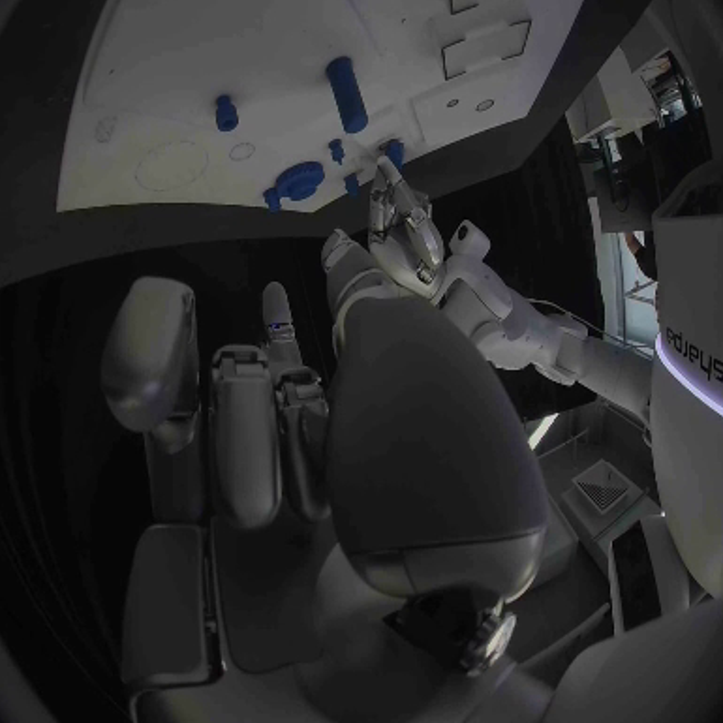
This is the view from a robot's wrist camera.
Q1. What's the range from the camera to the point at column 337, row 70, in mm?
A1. Close to 108 millimetres.

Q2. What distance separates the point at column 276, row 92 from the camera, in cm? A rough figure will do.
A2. 11 centimetres.

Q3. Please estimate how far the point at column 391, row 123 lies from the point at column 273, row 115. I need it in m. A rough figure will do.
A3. Approximately 0.14 metres.

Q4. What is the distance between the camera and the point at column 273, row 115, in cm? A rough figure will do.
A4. 13 centimetres or so.

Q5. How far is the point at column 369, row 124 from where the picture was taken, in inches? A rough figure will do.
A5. Approximately 8 inches.

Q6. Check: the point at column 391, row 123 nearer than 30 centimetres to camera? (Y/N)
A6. Y.

